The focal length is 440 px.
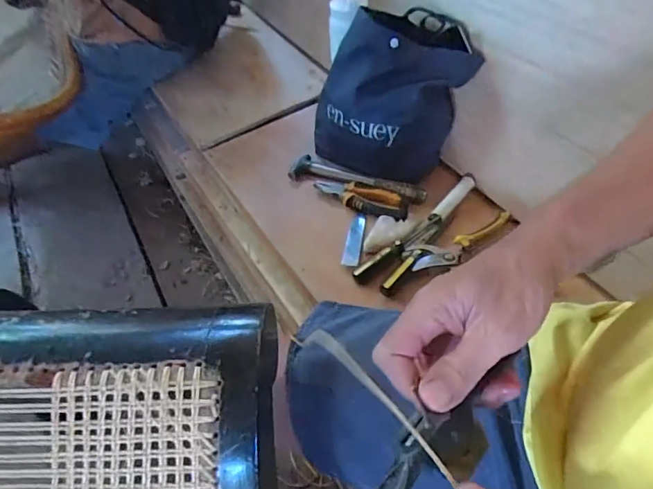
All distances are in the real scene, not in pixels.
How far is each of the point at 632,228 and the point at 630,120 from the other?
27.0 cm

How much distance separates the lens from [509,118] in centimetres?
63.6

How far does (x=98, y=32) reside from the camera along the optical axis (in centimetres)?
95.0

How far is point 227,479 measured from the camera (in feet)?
1.136

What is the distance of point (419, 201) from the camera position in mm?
696

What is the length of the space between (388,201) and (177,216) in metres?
0.652

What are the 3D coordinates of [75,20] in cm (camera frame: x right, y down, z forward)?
(-53.5, -47.8, 94.5)

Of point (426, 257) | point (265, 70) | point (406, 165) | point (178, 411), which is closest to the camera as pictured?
point (178, 411)

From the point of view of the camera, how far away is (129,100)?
103.3 cm

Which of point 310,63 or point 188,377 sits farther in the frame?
point 310,63

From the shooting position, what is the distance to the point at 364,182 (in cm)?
73.3

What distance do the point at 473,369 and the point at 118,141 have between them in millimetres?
1419

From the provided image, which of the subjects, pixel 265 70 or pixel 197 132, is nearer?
pixel 197 132

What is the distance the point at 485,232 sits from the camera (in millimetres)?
641

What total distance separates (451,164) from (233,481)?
0.553m

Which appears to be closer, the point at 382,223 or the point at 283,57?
the point at 382,223

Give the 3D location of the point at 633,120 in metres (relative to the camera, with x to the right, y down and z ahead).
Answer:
(0.353, -0.142, 0.510)

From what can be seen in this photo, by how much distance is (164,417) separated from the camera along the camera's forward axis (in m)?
0.353

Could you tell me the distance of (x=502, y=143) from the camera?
0.649m

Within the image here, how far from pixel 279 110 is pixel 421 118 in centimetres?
35.8

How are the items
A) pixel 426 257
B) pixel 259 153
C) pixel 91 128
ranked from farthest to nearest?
1. pixel 91 128
2. pixel 259 153
3. pixel 426 257

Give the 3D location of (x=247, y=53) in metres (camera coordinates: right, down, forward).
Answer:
(-0.181, -0.438, 1.017)

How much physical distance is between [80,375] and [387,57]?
53.3 cm
